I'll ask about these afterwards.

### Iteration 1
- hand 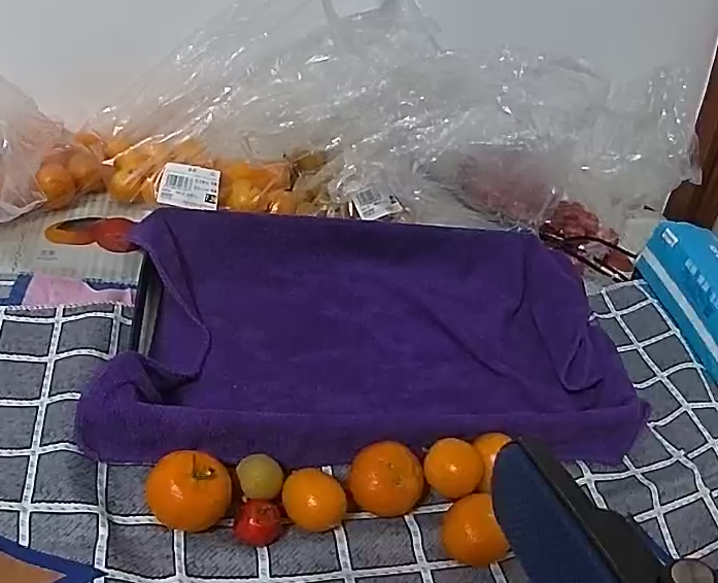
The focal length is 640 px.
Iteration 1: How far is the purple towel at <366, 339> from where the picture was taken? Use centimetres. ~45cm

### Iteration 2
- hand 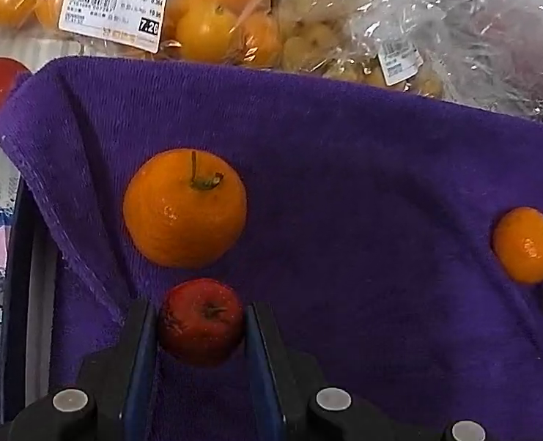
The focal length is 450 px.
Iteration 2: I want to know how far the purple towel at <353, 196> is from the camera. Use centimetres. ~21cm
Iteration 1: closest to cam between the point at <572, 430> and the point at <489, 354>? The point at <572, 430>
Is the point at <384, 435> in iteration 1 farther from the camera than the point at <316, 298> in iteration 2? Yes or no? Yes
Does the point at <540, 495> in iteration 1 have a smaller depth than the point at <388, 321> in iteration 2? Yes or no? Yes
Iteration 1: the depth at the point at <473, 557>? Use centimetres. ~31cm
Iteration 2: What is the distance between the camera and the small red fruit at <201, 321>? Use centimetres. ~11cm
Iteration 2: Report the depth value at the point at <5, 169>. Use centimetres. ~16cm
